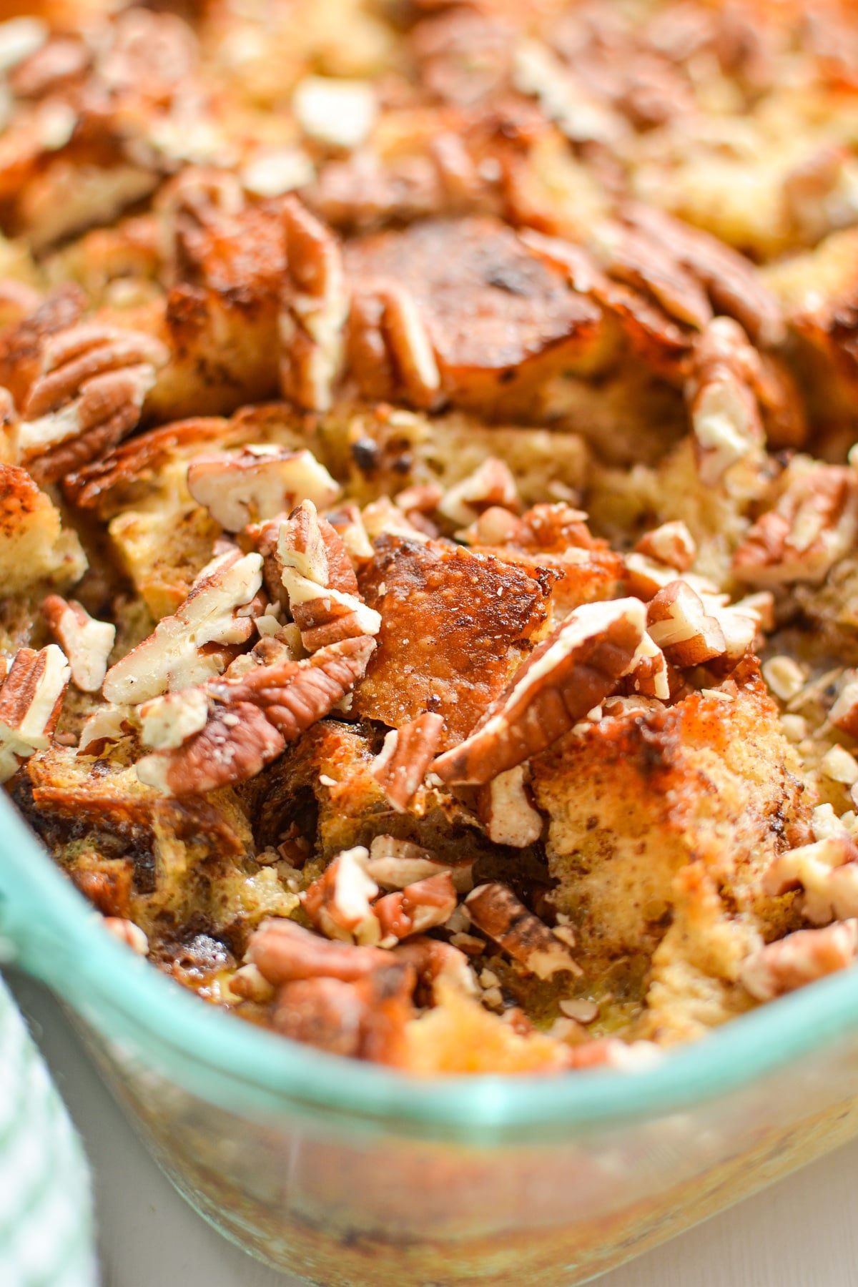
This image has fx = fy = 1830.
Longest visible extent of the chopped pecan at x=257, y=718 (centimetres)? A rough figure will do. Roughly 3 centimeters.
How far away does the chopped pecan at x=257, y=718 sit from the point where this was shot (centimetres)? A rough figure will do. Roughly 19 centimeters.
